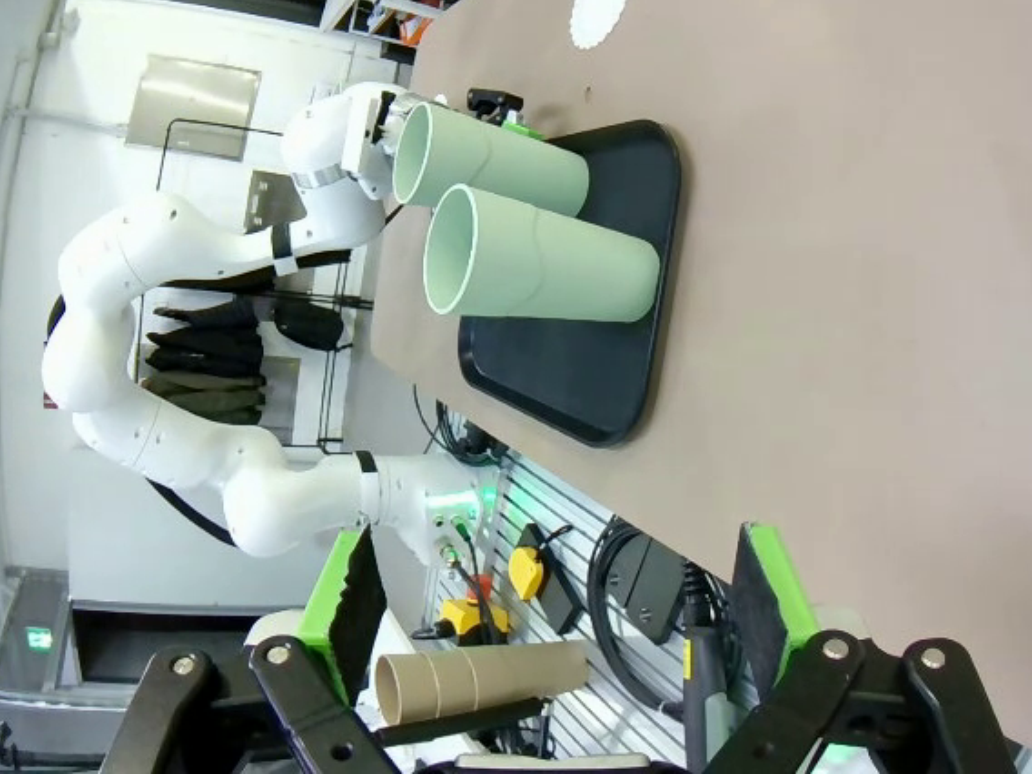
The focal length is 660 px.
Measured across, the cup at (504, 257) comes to 0.072 m.
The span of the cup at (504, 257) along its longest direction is 0.170 m.
